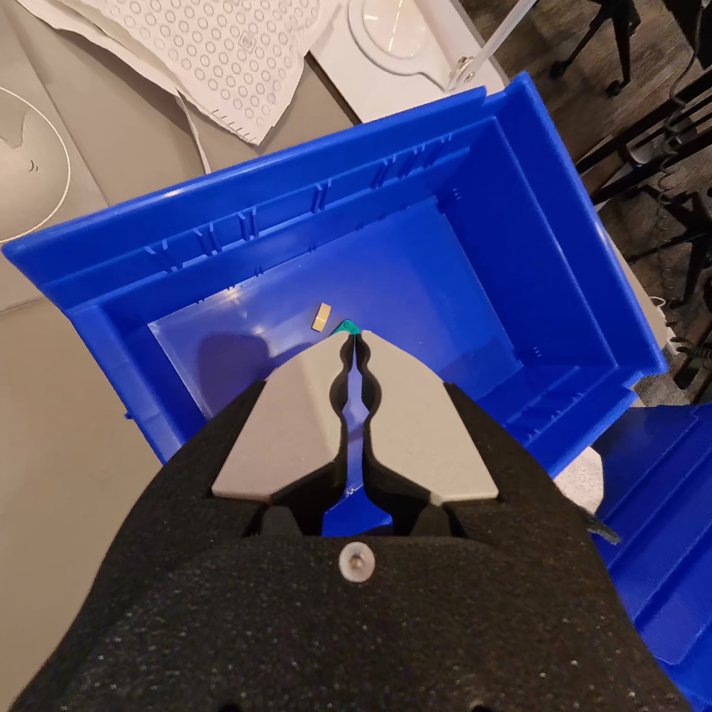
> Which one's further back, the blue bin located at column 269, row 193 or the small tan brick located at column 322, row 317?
the small tan brick
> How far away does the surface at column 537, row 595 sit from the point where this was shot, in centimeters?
4.6 cm
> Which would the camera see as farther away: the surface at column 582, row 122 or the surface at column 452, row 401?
the surface at column 582, row 122
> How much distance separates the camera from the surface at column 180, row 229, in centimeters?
14.1 cm
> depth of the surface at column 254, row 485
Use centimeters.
6.5 cm
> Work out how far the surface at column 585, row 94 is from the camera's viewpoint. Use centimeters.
155.1 cm
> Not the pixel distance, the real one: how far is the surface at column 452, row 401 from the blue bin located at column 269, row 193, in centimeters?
13.6 cm
